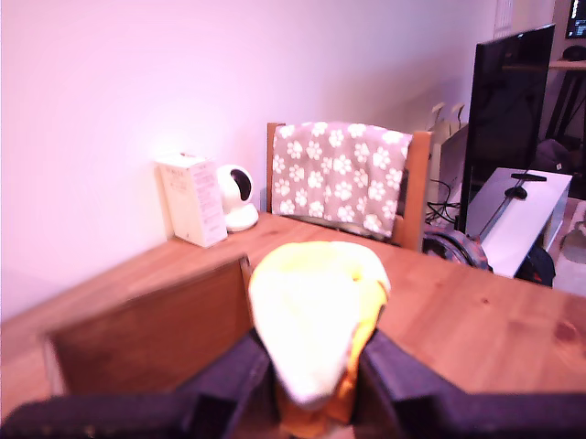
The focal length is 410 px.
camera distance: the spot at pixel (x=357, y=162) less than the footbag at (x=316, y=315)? No.
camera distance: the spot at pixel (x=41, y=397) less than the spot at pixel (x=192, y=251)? Yes.
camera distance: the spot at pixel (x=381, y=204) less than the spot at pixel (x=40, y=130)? No.
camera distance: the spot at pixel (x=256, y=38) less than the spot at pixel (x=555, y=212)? Yes.
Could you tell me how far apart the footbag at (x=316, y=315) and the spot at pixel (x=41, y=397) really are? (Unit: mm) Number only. 462
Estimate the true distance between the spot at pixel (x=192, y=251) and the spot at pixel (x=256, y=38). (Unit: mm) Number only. 407
